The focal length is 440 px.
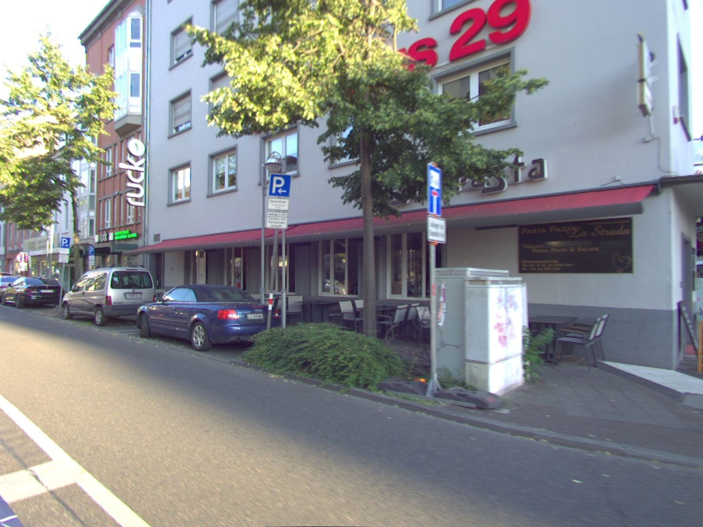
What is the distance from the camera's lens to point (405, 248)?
1147 centimetres

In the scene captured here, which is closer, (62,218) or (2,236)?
(62,218)

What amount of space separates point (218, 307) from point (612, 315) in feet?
24.2

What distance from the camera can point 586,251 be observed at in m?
8.65

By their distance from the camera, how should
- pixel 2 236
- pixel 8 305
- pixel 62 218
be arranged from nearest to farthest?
pixel 8 305
pixel 62 218
pixel 2 236

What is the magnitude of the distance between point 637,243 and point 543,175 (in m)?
2.03

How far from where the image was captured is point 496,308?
5771 millimetres

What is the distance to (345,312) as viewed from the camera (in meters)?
10.9

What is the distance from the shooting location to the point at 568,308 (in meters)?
8.82

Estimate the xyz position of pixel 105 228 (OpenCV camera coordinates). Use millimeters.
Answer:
(-14186, -1959, 24313)

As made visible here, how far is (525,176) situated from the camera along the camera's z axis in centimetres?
943

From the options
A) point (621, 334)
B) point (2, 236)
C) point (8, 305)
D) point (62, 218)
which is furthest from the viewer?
point (2, 236)

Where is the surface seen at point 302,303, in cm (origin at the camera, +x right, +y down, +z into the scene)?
(-150, 117, 1325)

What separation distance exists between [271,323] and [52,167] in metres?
12.1

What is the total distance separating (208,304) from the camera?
9.04 meters

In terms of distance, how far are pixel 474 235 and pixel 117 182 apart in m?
20.4

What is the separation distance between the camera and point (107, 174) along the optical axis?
79.1ft

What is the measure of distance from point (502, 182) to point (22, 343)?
437 inches

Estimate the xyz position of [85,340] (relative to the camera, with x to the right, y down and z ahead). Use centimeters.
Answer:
(-647, 183, 1025)

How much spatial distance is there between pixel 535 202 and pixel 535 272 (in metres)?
1.47

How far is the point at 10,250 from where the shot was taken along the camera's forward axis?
38.3m

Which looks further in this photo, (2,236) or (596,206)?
(2,236)
